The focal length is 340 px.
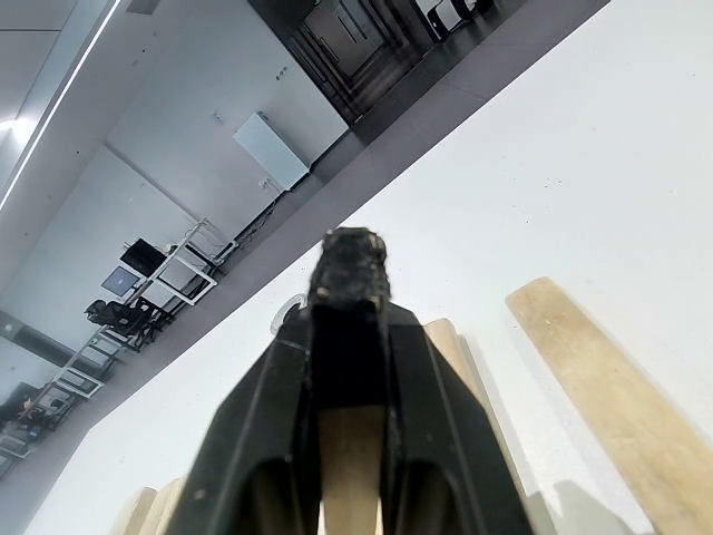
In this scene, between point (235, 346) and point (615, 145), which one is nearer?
point (615, 145)

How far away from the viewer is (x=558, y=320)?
0.144 meters

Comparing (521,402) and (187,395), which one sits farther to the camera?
(187,395)

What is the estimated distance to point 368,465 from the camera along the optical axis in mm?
72

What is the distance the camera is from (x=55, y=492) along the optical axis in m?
0.597

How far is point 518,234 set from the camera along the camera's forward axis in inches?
8.47

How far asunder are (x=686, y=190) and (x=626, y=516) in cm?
14.6

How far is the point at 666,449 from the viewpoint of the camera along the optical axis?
9.6 centimetres

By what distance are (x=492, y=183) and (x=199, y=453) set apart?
0.279 m

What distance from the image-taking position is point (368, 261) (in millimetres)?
70

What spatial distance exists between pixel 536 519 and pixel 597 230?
0.140m

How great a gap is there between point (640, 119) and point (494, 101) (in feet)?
0.675

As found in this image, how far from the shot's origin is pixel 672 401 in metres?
0.110

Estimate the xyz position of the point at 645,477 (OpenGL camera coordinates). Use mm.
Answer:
(83, -55, -96)

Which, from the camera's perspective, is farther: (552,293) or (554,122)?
(554,122)

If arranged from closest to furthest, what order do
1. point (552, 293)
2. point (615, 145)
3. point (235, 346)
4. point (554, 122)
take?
point (552, 293), point (615, 145), point (554, 122), point (235, 346)

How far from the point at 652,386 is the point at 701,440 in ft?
0.064

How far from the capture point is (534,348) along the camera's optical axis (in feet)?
0.511

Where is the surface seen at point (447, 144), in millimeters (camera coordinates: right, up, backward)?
(108, 167, -396)

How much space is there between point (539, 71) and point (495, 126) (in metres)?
0.083

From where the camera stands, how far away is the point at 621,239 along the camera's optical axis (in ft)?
0.531

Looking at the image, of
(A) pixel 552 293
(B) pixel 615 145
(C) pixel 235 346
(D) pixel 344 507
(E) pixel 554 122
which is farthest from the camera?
(C) pixel 235 346

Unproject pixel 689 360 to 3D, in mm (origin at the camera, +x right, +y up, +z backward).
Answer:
(113, -25, -114)
